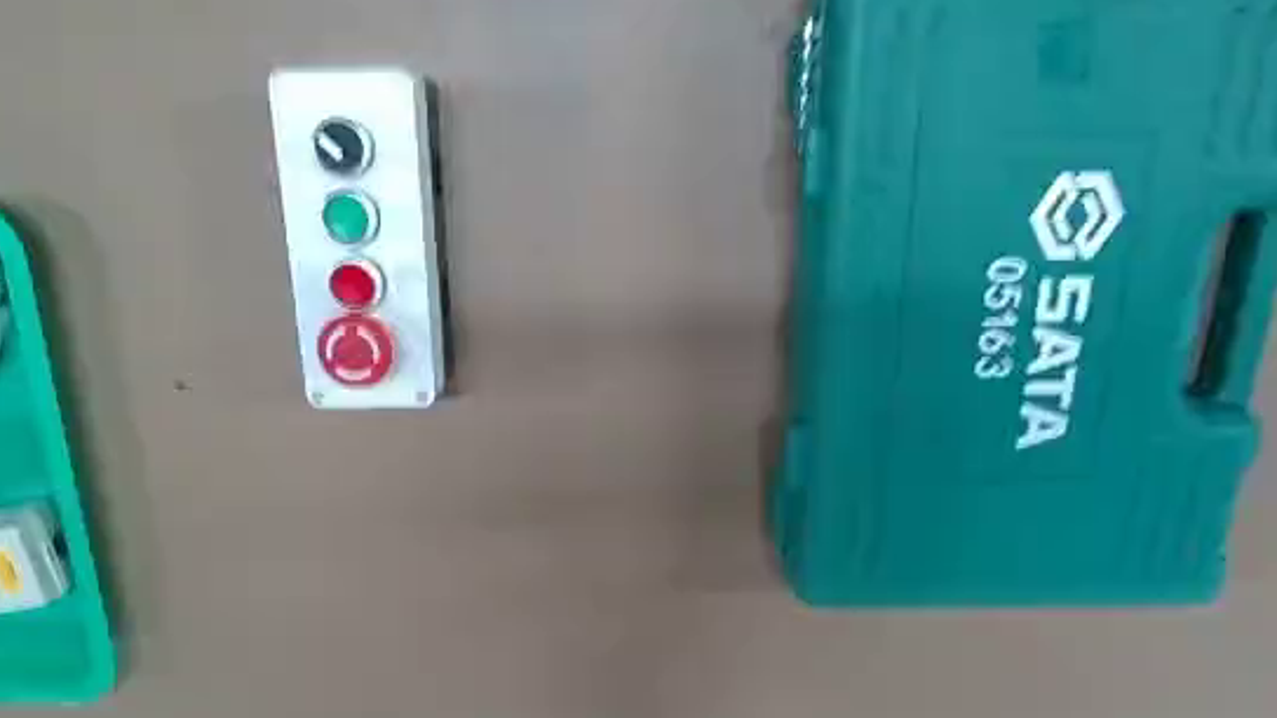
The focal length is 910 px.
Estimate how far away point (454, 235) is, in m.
0.527
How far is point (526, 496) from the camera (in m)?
0.588
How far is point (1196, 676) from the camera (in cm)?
63.0
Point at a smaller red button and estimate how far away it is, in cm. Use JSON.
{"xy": [357, 285], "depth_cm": 46.3}
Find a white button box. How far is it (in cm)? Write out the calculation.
Pixel: (322, 240)
Edge pixels: (349, 69), (371, 409)
Size in pixels = √((371 - 349)² + (409 - 69)²) = 341 px
Actual size ≈ 16.9 cm
Distance from the camera = focal length × actual size / size in pixels = 910 × 16.9 / 341 = 45.1 cm
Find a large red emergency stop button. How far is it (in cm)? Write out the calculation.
Pixel: (357, 350)
Edge pixels: (318, 349), (393, 349)
Size in pixels = 393 - 318 = 75 px
Actual size ≈ 3.9 cm
Distance from the camera = focal length × actual size / size in pixels = 910 × 3.9 / 75 = 47.3 cm
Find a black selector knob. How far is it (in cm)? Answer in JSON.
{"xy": [341, 146], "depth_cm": 43.7}
